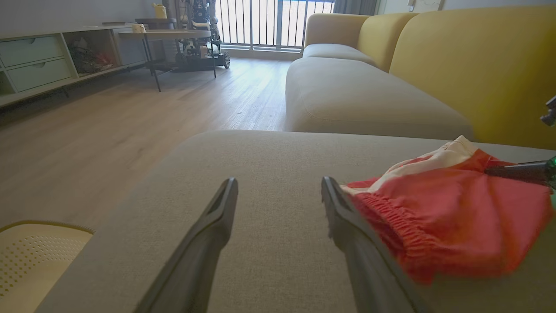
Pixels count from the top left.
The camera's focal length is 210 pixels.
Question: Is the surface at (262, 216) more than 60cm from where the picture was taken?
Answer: No

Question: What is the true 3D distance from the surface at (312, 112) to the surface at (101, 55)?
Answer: Approx. 236.7cm

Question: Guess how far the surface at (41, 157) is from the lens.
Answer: Approx. 102.4cm

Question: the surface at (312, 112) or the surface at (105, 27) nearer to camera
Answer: The surface at (312, 112)

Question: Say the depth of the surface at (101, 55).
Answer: Approx. 194.1cm

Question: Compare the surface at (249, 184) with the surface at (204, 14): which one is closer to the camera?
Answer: The surface at (249, 184)

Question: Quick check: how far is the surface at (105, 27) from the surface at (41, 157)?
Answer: Approx. 145.2cm

